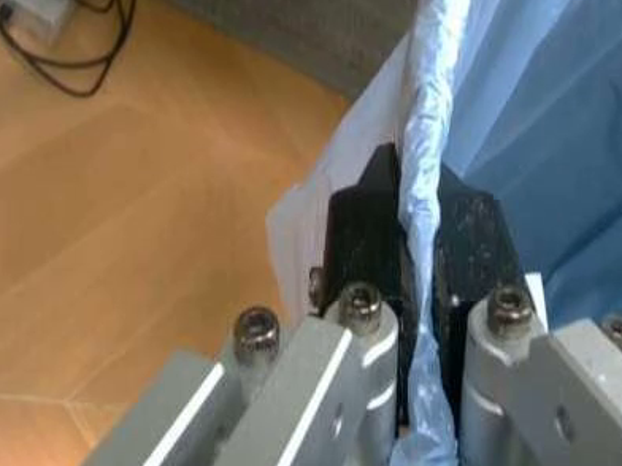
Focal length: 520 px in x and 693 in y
> Which is nearer to the camera, would you say: the surface at (616, 431) or the surface at (505, 102)?
The surface at (616, 431)
> What's the camera's distance to the surface at (265, 40)? Use mm.
1118 mm
> Measured from the camera, is the surface at (464, 11) farther than the surface at (178, 276)? Reply YES or NO.
NO
> Camera-to-surface at (373, 349) range? Use mm.
90 mm
> What's the depth of the surface at (354, 235) in this frame? Use mm.
106 mm
> I want to know how far the surface at (265, 40) is from the surface at (616, 431). Use mm.
1114 mm
